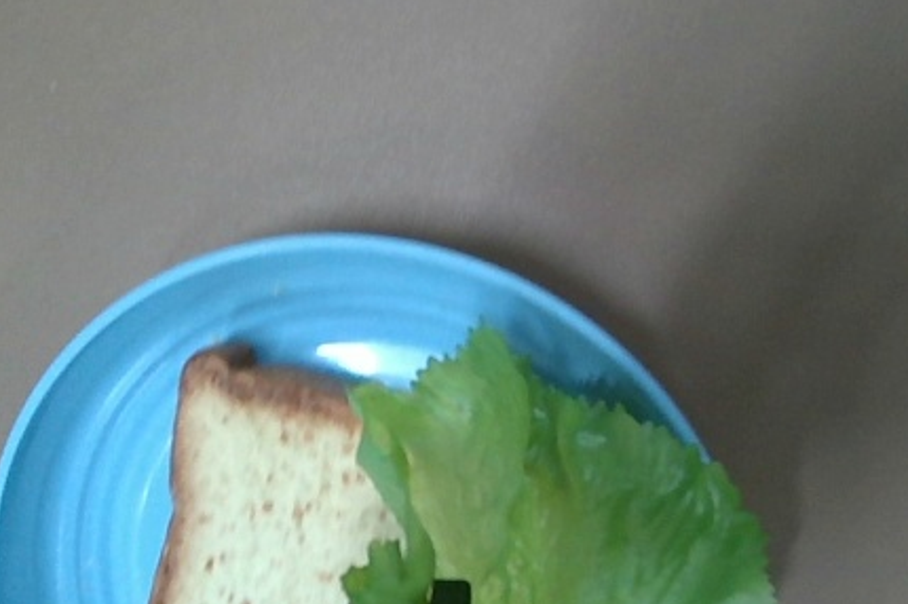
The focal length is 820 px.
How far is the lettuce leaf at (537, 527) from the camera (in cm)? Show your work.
Physical size ≈ 7.4 cm
Opposite edges: (395, 515), (764, 547)
Size in pixels = √((764 - 395)² + (547 - 515)²) = 370 px
Distance from the camera = focal length · physical size / size in pixels = 820 · 7.4 / 370 = 16.4 cm
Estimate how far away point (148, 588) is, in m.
0.245
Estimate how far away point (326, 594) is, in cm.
22.0
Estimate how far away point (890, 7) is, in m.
0.193
